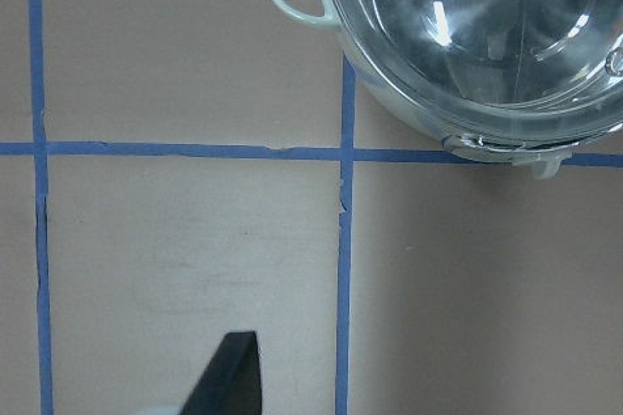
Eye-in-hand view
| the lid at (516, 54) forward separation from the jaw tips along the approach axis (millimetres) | 257 |
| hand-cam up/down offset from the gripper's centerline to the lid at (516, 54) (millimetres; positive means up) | 81 |
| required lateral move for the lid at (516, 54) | right |
